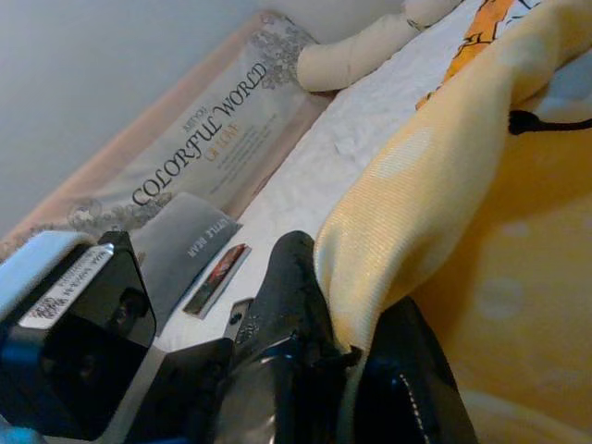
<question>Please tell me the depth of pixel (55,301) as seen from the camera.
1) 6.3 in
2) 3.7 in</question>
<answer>2)</answer>
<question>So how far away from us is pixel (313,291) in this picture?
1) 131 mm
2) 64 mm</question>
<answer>2)</answer>
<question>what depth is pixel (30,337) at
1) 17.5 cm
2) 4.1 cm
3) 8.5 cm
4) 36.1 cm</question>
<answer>3)</answer>
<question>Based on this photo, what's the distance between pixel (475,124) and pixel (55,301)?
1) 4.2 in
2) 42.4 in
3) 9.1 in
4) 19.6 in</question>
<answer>1)</answer>
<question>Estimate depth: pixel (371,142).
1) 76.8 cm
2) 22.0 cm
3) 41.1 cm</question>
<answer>1)</answer>
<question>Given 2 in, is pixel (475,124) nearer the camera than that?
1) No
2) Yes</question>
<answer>1)</answer>
